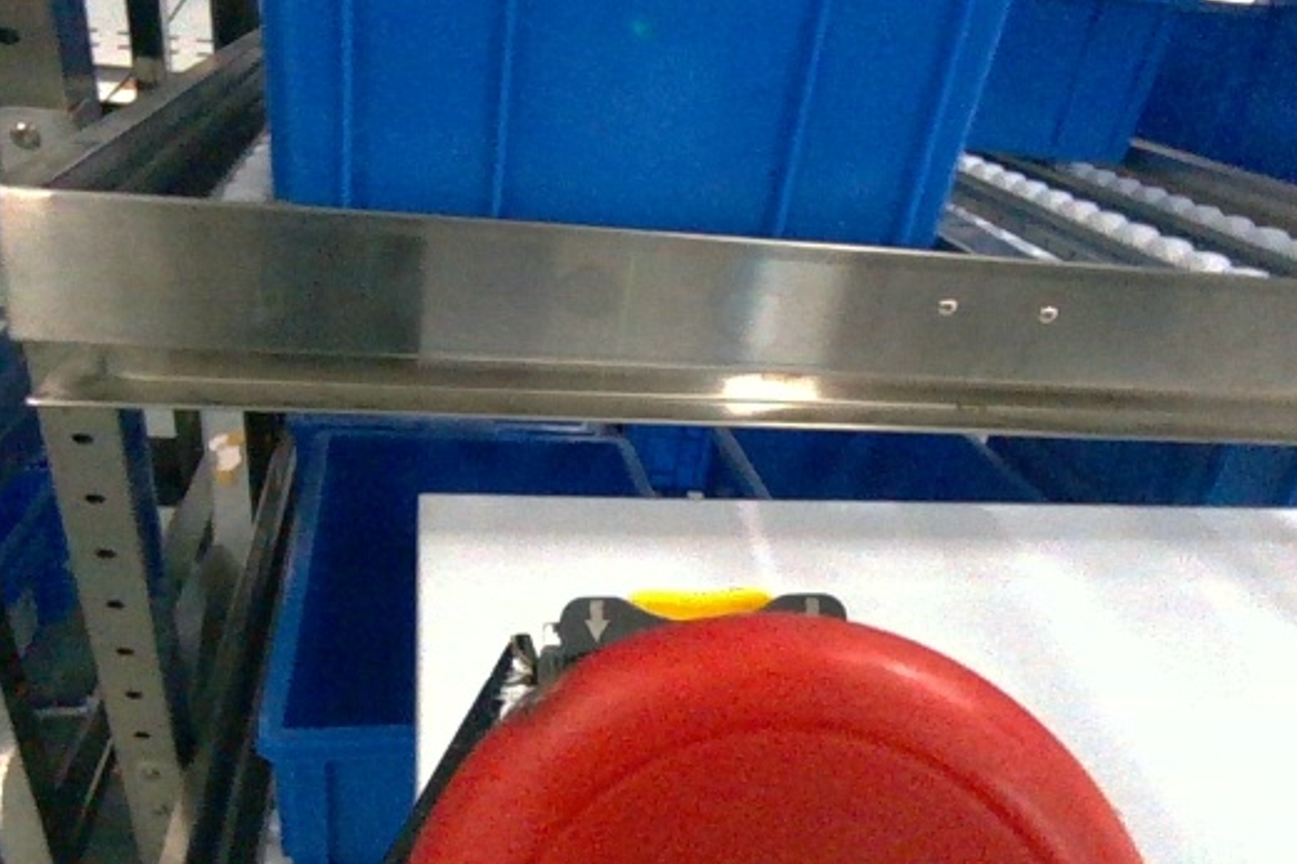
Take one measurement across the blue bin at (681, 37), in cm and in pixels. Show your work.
True size ≈ 32.1 cm
Endpoints: (264, 8), (989, 59)
Size in pixels = √((989 - 264)² + (59 - 8)²) = 727 px
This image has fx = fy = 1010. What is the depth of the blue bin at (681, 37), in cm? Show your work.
Distance = focal length × true size / size in pixels = 1010 × 32.1 / 727 = 44.6 cm
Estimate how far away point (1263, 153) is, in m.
0.95
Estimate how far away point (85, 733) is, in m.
0.87
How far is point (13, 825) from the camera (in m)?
0.78
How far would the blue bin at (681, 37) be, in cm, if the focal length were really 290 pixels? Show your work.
Distance = focal length × true size / size in pixels = 290 × 32.1 / 727 = 12.8 cm
